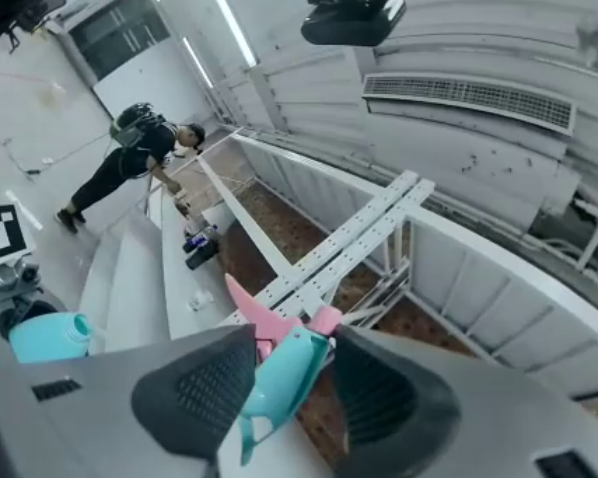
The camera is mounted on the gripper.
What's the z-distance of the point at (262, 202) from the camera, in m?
Roughly 2.177 m.
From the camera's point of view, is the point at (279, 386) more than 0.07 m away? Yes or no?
Yes
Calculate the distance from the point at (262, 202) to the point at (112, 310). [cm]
About 162.7 cm apart.
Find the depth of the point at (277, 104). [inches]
116.9 in.
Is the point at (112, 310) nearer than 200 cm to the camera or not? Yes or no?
Yes
